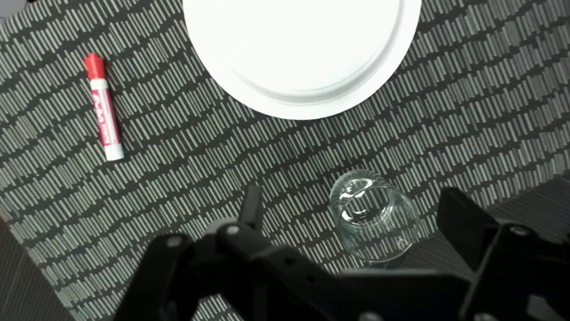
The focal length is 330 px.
In the real scene, pixel (198, 25) and pixel (449, 232) are separated by 33 centimetres, point to point.
The estimated distance from the plate near (303, 48) to pixel (290, 290) is 33 centimetres.
The depth of the plate near (303, 48) is 37 centimetres.
